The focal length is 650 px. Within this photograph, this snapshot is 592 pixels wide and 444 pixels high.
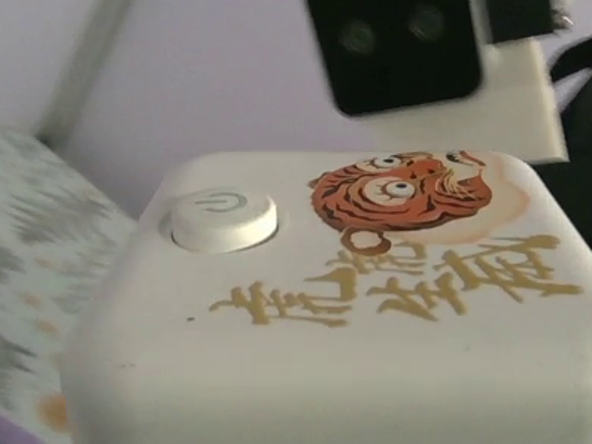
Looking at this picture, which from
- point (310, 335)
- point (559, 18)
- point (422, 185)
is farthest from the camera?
point (559, 18)

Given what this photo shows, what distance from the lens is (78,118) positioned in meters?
0.905

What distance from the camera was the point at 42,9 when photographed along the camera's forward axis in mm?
771

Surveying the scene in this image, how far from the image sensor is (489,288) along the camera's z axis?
65 millimetres

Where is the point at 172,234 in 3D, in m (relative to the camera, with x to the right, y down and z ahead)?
(-0.014, 0.001, 0.076)

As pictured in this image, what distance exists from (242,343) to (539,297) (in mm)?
30

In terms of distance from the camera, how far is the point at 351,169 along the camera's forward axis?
89 mm

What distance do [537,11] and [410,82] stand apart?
0.035 meters

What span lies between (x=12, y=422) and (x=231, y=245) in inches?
17.58

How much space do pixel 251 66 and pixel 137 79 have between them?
0.165m

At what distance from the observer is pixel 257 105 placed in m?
0.795

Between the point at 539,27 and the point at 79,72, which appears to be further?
the point at 79,72

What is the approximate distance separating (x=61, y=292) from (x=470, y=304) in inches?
24.82

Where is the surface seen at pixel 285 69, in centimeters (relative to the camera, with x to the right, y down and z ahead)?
(-1.1, -18.1, 77.3)

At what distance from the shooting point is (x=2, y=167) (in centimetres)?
77.0

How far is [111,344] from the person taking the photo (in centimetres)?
6.1

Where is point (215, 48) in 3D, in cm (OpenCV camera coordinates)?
(-9.7, -21.3, 80.5)

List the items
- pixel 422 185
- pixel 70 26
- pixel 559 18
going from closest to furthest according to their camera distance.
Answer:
pixel 422 185, pixel 559 18, pixel 70 26

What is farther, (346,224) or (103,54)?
(103,54)

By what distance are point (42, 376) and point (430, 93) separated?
47.9cm

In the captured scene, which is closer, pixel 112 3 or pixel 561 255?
pixel 561 255

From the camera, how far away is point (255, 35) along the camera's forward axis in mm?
782

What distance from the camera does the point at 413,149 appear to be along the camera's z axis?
16.9 centimetres
